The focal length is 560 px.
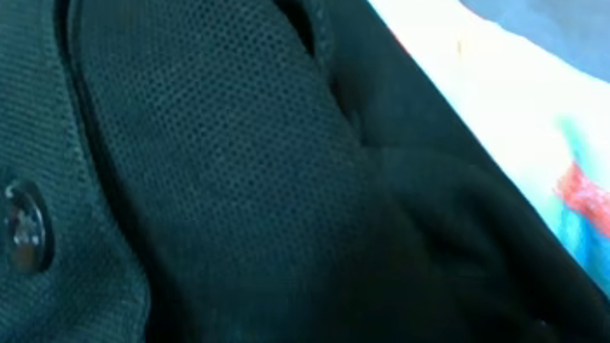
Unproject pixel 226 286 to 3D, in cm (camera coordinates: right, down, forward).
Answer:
(-1.0, 1.4, 7.0)

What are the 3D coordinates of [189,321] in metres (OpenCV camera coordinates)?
(-0.015, 0.019, 0.072)

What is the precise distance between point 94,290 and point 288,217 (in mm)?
26

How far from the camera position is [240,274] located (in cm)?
7.0

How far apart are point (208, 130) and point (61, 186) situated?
20 mm

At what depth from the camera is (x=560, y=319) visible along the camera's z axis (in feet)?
0.275

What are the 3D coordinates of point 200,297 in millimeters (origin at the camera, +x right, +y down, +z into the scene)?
(-13, 16, 72)

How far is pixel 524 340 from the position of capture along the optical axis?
0.268 ft

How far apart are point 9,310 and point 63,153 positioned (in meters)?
0.021

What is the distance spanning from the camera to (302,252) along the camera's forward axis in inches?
2.70

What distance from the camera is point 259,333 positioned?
0.233ft

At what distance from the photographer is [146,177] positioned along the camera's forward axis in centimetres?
7.0

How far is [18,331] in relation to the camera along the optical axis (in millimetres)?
70

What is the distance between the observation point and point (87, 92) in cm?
7.0

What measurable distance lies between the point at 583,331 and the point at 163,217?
0.060 m

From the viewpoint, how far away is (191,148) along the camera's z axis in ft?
0.226
